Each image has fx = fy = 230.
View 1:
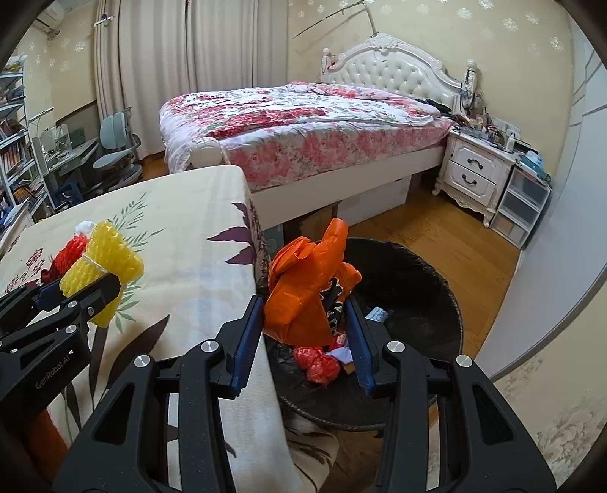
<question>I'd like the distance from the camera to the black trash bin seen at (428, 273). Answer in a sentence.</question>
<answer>It's about 30.7 cm away.</answer>
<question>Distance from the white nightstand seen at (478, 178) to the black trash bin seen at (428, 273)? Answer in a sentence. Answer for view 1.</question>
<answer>I get 149.1 cm.</answer>
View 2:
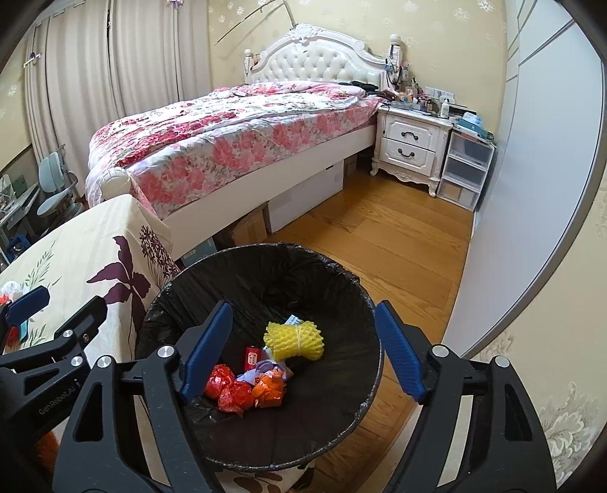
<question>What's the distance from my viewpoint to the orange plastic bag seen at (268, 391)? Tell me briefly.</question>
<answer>Roughly 22.4 cm from the viewpoint.</answer>
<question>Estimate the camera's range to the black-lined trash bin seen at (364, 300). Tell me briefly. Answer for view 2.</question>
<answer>Approximately 24.5 cm.</answer>
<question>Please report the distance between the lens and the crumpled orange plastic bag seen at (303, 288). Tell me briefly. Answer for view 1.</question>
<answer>Depth: 10.7 cm.</answer>
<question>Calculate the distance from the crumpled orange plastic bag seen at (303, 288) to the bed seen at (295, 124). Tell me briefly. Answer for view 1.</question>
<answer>About 77.4 cm, straight-line.</answer>
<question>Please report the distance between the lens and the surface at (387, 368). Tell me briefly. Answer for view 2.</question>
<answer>67.8 cm or so.</answer>
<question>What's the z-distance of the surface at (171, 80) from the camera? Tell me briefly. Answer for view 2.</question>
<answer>Roughly 202.8 cm from the viewpoint.</answer>
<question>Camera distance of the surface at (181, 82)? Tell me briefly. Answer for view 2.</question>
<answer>Maybe 215.1 cm.</answer>
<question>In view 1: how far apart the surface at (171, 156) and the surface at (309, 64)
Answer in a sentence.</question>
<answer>It's about 297.4 cm.</answer>
